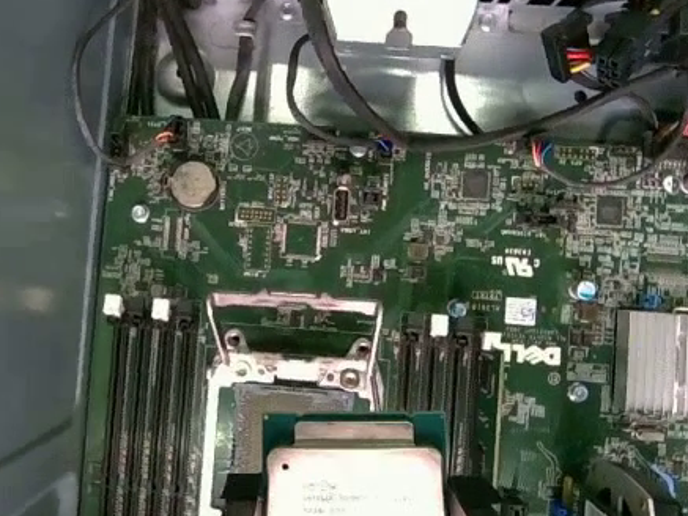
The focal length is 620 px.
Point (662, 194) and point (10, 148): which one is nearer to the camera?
point (10, 148)
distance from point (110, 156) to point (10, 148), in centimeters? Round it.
6
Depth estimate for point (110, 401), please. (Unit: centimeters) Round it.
27
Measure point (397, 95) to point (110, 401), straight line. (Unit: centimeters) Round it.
19
